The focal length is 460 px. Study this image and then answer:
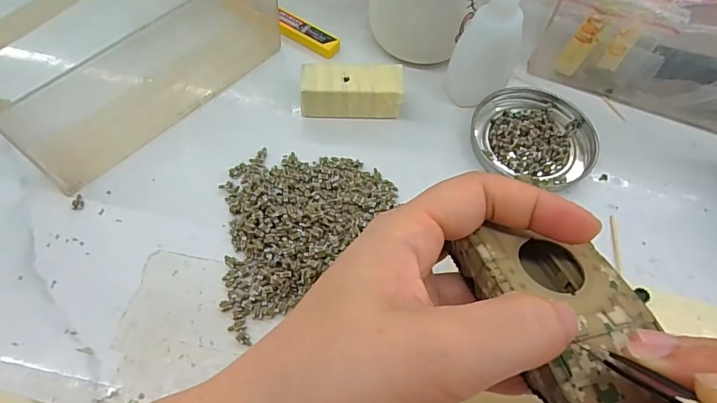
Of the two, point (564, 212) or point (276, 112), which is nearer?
point (564, 212)

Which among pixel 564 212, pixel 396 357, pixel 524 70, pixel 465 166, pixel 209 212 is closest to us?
pixel 396 357

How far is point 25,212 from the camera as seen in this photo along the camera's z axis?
0.263 m

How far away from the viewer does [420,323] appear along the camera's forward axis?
4.68 inches

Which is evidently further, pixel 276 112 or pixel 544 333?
pixel 276 112

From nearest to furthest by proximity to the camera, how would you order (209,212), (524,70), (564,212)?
1. (564,212)
2. (209,212)
3. (524,70)

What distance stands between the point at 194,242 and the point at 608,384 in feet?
0.685

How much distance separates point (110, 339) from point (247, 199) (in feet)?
0.325

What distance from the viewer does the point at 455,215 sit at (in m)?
0.161

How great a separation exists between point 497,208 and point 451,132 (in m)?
0.146

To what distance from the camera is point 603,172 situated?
294 millimetres

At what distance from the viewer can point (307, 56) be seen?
336 millimetres

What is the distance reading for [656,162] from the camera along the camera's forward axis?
301 millimetres

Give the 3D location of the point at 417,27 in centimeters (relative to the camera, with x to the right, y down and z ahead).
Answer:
(4.0, -11.9, 31.2)

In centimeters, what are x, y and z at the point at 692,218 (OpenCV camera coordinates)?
(20.6, 1.1, 28.2)

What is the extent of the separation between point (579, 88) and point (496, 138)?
84 millimetres

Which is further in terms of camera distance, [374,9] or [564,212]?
[374,9]

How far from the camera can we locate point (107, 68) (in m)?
0.308

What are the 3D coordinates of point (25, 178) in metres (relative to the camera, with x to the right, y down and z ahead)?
(-0.199, -0.014, 0.274)

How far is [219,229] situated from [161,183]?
0.049m

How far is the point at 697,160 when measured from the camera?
0.305 m

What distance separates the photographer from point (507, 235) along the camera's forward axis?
0.579 ft

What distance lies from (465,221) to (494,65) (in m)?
0.165
